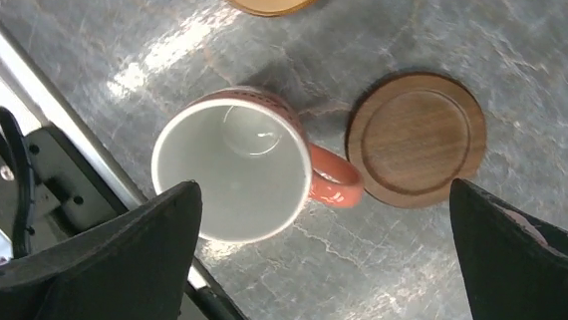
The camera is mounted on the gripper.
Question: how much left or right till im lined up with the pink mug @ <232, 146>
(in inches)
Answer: left 2.2

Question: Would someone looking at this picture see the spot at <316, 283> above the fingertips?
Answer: no

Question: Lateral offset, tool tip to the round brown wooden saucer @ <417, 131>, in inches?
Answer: right 2.3

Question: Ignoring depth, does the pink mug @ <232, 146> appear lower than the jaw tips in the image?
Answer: no

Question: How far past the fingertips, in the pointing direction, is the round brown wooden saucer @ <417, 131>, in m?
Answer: 0.094

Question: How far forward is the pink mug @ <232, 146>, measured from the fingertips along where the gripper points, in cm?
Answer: 8.6

